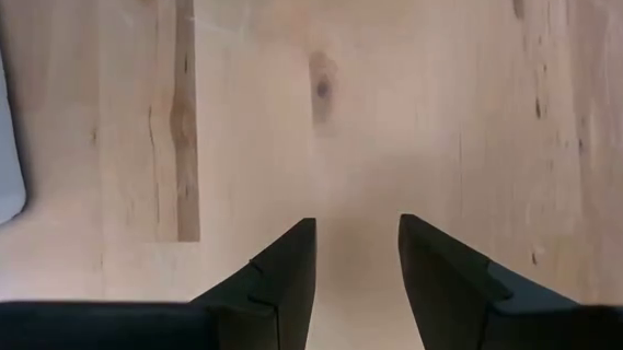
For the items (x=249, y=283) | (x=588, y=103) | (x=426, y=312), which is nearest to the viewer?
(x=249, y=283)

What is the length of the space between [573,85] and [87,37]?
18.7 cm

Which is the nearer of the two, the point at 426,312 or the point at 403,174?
the point at 426,312

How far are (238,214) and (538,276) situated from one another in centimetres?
10.5

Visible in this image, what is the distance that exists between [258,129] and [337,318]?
74mm

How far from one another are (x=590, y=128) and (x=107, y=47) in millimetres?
183

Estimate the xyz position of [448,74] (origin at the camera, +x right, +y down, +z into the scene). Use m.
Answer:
(0.047, -0.034, 0.119)

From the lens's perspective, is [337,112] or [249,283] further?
[337,112]

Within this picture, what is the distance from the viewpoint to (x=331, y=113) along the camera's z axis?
0.419 ft

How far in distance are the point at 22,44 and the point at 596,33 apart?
225 millimetres

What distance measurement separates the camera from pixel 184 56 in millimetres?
142

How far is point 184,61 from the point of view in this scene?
0.466 ft

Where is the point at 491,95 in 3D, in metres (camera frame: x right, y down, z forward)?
(0.060, -0.027, 0.116)

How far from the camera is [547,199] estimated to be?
11.0 cm

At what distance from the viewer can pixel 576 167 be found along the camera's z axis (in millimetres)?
109

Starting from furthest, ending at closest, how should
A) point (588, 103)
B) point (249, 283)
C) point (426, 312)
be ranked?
1. point (588, 103)
2. point (426, 312)
3. point (249, 283)

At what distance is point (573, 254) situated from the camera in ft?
0.354

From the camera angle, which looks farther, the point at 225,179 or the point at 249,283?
the point at 225,179

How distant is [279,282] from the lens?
0.213ft

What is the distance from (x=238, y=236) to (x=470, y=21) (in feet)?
0.369

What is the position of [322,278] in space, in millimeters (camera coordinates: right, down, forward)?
(4, 37, 126)

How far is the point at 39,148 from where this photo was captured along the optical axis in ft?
0.510

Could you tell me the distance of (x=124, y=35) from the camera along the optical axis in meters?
0.149
